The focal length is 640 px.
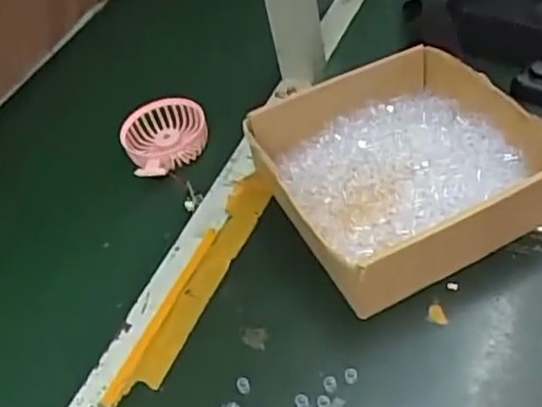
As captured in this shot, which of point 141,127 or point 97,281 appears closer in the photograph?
point 141,127

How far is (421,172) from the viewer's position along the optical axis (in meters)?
0.561

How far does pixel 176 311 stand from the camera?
525 mm

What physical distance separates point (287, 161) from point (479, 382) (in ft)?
0.837

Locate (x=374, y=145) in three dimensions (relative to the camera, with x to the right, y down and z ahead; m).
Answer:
(0.095, -0.053, 0.587)

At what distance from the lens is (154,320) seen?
0.524 meters

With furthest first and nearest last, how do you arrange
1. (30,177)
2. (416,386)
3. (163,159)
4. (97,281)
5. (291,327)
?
(97,281), (30,177), (163,159), (291,327), (416,386)

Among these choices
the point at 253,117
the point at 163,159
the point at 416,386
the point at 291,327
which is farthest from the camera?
the point at 163,159

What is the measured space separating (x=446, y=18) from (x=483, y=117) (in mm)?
162

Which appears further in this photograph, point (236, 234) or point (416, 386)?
point (236, 234)

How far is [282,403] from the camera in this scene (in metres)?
0.454

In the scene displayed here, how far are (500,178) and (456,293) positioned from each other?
109 millimetres

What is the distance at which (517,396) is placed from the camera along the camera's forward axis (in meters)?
0.431

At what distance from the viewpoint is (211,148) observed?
844 millimetres

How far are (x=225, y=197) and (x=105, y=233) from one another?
0.441 m

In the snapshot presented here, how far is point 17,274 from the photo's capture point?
1013 mm

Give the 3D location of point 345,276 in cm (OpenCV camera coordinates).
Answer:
(5.5, 5.4, 47.0)

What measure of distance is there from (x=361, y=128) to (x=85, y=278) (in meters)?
0.600

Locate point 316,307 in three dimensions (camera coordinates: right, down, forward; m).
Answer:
(0.036, 0.083, 0.511)

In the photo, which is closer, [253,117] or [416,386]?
[416,386]

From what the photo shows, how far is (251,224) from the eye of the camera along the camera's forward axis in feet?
1.874

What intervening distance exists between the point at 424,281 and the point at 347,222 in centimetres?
8.7

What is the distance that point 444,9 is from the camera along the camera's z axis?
67.1 centimetres
